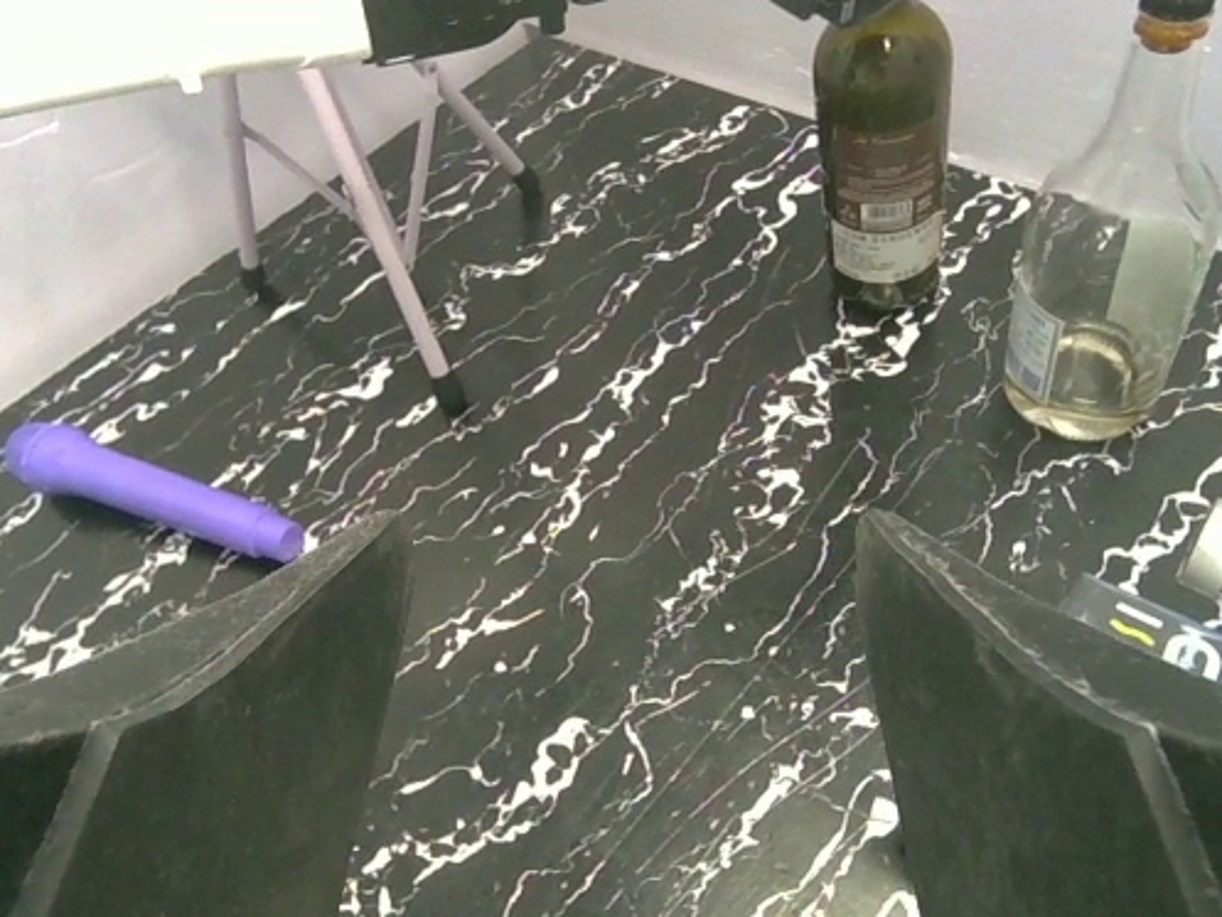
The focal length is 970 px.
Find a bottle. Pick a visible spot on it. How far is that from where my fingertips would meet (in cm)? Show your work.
Where the fingertips would meet: at (631, 536), depth ≈ 14.9 cm
Bottle: at (1122, 224), depth ≈ 45.6 cm
Ahead = object depth - fingertip depth = 45.6 - 14.9 = 30.7 cm
Right of the fingertips ≈ 23.1 cm
Down from the fingertips ≈ -10.7 cm
Straight-line distance = √(ahead² + right² + down²) = √(30.7² + 23.1² + (-10.7)²) = 39.9 cm
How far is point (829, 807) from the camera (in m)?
0.449
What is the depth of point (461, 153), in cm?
86.3
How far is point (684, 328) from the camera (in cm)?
67.1
